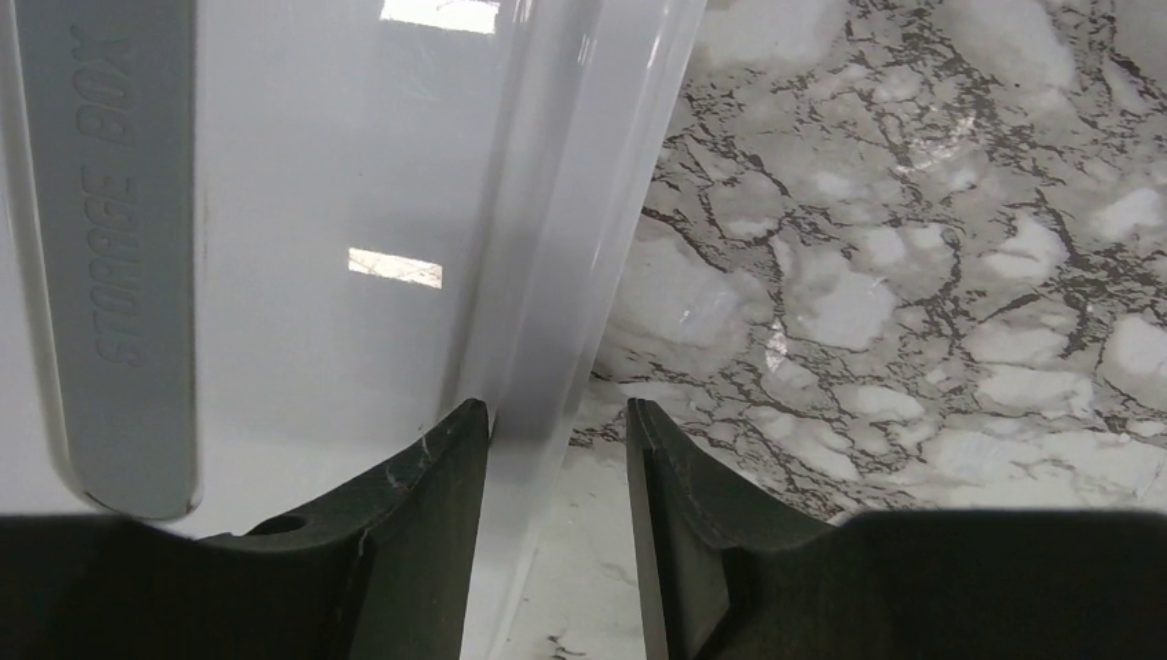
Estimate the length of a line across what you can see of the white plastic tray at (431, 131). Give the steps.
Real size ≈ 9.7 cm
Edges: (194, 207), (598, 333)
Apparent size = √((598 − 194)² + (333 − 207)²) = 423 px
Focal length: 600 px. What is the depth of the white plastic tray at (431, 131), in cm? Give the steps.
Distance = focal length × real size ÷ apparent size = 600 × 9.7 ÷ 423 = 13.8 cm
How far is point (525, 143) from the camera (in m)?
0.129
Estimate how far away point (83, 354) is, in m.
0.143
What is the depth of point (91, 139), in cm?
12.2
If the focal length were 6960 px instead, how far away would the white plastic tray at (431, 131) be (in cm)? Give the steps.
Distance = focal length × real size ÷ apparent size = 6960 × 9.7 ÷ 423 = 159.6 cm
